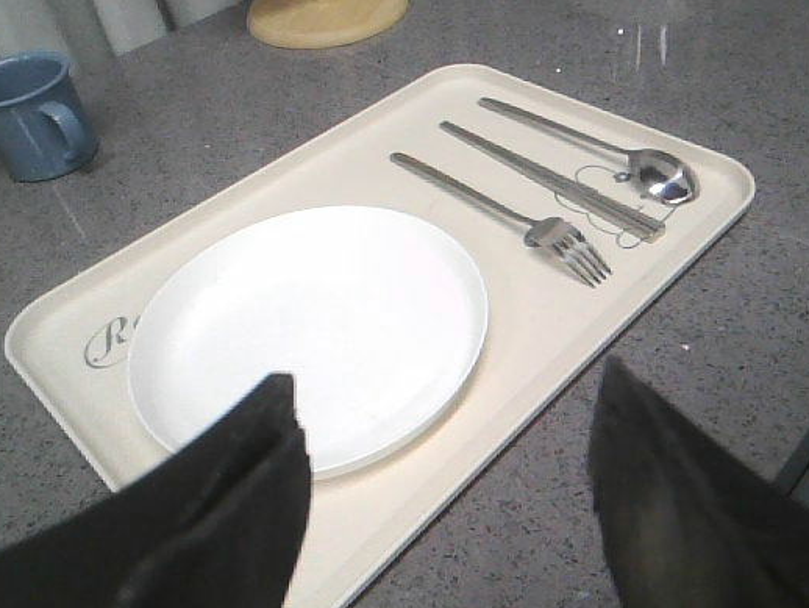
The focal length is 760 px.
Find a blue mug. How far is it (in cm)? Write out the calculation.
Location: (22, 99)
Endpoints: (3, 58), (51, 177)
Apparent size = √((51 − 3)² + (177 − 58)²) = 128 px
Real size ≈ 9.5 cm
Depth = focal length × real size ÷ apparent size = 760 × 9.5 ÷ 128 = 56.4 cm
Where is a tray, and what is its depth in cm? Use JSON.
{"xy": [550, 322], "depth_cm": 40.1}
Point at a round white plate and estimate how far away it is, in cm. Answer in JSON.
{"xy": [358, 302], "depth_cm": 42.6}
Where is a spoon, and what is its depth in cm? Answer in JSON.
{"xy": [658, 171], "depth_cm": 47.6}
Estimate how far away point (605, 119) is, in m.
0.530
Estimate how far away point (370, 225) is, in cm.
46.5
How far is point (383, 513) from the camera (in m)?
0.331
